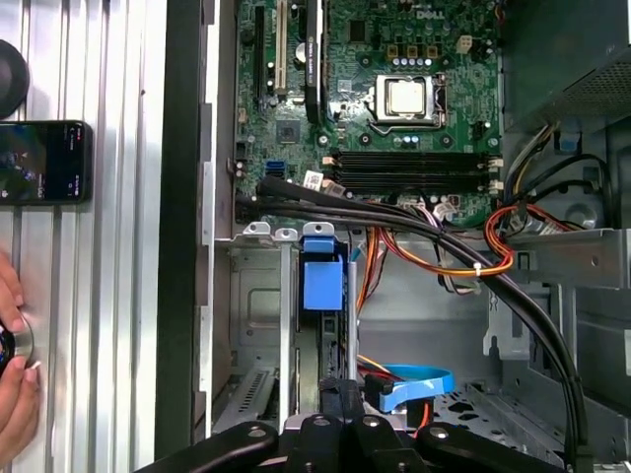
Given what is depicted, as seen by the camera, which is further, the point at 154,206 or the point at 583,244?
the point at 154,206

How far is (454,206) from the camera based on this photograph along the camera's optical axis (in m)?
0.350

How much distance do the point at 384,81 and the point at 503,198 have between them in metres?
0.154

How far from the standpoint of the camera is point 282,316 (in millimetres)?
216

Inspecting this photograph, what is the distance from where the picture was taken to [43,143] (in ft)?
1.198

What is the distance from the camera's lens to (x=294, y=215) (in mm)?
290

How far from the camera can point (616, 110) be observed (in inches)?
12.54

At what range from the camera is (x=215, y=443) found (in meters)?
0.095

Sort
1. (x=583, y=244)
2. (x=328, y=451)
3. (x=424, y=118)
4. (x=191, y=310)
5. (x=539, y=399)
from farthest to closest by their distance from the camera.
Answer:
1. (x=424, y=118)
2. (x=539, y=399)
3. (x=583, y=244)
4. (x=191, y=310)
5. (x=328, y=451)

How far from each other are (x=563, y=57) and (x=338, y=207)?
19.7 cm

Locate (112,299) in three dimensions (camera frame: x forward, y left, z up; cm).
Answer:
(37.4, 19.6, -5.6)

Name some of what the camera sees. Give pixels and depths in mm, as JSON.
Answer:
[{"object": "phone", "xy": [44, 163], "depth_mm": 365}]

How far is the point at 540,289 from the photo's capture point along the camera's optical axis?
14.13 inches

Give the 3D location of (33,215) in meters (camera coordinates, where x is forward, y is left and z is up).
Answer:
(0.376, 0.276, 0.025)

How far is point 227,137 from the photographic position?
340 mm

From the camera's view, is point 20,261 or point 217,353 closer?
point 217,353

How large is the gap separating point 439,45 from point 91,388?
465mm

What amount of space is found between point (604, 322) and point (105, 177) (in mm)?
423
